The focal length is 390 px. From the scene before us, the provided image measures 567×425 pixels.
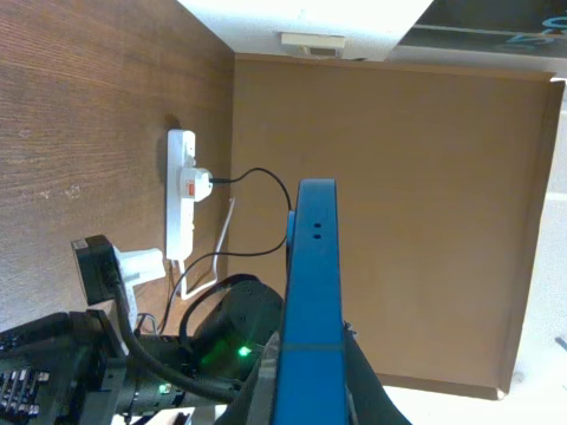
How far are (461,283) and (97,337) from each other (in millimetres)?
903

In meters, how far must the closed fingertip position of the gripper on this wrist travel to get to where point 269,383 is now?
0.03

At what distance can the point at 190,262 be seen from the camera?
2.446 feet

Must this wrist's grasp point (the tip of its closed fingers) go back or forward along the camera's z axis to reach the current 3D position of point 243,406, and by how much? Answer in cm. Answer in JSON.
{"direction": "back", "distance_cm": 3.5}

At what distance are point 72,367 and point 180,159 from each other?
0.38 m

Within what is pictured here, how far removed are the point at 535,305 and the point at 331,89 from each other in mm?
2400

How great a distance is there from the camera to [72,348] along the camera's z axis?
25.8cm

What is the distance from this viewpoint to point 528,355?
2.54 meters

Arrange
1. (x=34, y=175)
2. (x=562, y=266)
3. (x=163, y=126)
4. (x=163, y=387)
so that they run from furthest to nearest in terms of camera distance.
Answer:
(x=562, y=266) → (x=163, y=126) → (x=34, y=175) → (x=163, y=387)

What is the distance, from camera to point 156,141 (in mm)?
559

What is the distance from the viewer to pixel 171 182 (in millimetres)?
604

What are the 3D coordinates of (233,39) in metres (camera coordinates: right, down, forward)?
(-0.103, -0.363, 0.814)

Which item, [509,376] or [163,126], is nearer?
[163,126]

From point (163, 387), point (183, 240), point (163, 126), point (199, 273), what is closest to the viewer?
point (163, 387)

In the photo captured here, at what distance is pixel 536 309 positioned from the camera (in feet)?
8.09

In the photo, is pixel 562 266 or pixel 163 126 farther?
pixel 562 266

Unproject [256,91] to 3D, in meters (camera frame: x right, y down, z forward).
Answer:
(-0.064, -0.302, 0.965)

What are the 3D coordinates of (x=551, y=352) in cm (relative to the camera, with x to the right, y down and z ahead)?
(186.1, 97.5, 249.5)

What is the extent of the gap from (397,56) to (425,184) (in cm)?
31.7

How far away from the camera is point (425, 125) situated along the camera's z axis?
0.91 m

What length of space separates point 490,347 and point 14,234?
105.6 cm

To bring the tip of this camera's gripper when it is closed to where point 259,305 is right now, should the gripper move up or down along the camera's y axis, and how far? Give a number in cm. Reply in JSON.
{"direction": "down", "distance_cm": 3.6}

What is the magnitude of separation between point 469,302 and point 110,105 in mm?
922

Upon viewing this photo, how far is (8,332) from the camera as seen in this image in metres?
0.28

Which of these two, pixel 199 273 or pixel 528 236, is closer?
pixel 199 273

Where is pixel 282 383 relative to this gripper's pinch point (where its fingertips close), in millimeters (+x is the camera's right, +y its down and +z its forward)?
(-7, -3, -26)

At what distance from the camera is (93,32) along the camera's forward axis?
0.40 m
